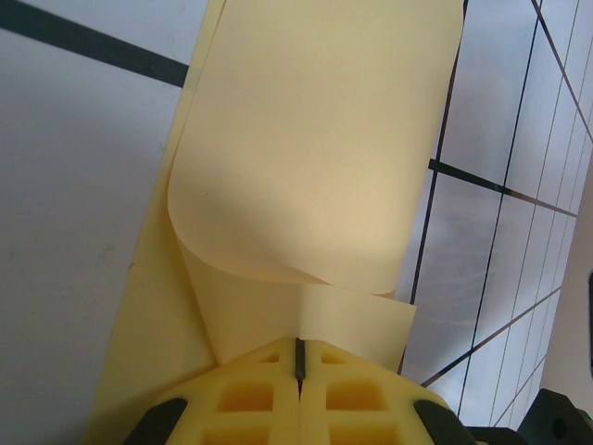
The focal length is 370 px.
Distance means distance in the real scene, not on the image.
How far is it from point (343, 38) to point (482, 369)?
0.251 m

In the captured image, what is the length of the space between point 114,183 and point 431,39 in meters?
0.112

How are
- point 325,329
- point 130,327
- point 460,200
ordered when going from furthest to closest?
point 460,200, point 325,329, point 130,327

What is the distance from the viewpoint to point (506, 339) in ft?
0.972

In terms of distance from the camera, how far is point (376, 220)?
11.6cm

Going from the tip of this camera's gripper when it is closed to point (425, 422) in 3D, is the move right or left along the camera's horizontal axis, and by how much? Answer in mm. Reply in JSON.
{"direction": "right", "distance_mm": 19}

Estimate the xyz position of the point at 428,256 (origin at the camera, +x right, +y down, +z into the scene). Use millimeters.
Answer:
(55, 13, 150)

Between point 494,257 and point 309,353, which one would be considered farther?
point 494,257

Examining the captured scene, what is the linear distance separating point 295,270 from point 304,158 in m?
0.027

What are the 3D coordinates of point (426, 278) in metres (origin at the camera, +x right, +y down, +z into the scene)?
(0.055, 0.023, 0.153)

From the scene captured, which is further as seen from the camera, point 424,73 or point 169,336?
point 424,73

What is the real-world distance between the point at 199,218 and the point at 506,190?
0.209m

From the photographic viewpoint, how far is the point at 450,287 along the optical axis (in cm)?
17.6

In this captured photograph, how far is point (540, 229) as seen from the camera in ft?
1.052

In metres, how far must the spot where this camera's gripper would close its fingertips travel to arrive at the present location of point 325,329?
0.015

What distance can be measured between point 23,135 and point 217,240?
36mm

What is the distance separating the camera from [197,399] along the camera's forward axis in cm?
6.4

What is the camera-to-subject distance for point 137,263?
0.062 m

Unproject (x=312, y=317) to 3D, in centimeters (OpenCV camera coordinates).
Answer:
(0.5, 2.5, 10.0)

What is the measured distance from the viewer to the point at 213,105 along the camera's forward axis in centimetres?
6.7

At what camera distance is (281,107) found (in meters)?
0.079

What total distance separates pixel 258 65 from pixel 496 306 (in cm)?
24.6

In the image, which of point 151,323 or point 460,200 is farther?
point 460,200

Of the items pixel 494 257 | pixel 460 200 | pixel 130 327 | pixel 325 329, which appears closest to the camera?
pixel 130 327

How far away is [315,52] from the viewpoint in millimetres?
83

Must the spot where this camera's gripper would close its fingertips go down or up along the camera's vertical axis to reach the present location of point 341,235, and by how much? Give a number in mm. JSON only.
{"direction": "up", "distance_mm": 31}

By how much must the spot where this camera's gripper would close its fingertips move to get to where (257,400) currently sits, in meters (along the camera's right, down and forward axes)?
(-0.009, 0.001, -0.021)
